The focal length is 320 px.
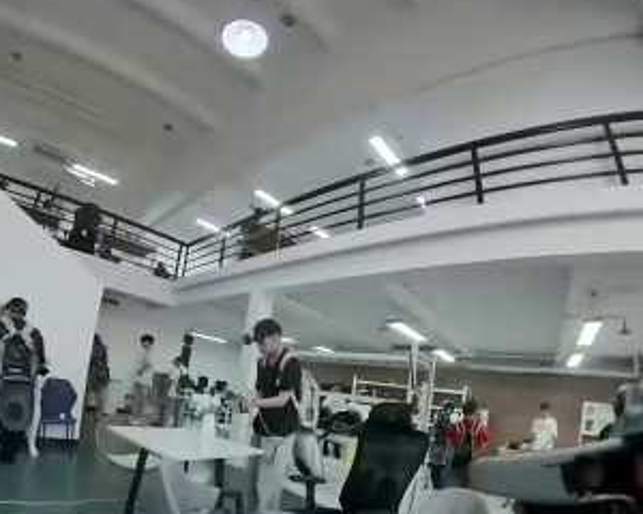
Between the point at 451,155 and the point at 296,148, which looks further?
the point at 296,148

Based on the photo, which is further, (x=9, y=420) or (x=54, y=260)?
(x=54, y=260)

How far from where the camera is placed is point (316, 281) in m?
3.868

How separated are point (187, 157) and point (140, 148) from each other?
3.499ft

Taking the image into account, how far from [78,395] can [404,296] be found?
438.4cm

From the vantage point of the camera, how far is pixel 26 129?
17.256 feet

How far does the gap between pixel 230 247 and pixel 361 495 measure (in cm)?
465.0

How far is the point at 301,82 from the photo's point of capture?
5.514 m

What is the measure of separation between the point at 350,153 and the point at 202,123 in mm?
2864

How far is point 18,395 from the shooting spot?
178.5 cm

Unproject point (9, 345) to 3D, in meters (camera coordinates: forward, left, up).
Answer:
(1.852, 2.604, -0.595)

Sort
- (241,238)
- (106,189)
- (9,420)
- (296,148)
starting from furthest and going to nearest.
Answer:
(106,189) → (296,148) → (241,238) → (9,420)

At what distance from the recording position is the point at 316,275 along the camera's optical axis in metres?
3.893

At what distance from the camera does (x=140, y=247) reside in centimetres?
557.1

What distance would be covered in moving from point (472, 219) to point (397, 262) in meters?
0.806

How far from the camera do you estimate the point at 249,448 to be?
5.364 feet

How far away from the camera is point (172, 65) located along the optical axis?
5127 mm

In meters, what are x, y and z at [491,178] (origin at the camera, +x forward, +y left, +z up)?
(3.418, -1.750, 0.849)

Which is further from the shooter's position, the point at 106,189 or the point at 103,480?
the point at 106,189

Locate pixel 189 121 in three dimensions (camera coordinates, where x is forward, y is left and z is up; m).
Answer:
(6.153, 2.443, 2.823)

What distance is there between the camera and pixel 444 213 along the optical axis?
10.398 ft

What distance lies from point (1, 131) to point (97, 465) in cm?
746.2

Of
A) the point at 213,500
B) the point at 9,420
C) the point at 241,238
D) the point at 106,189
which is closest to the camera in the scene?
the point at 213,500
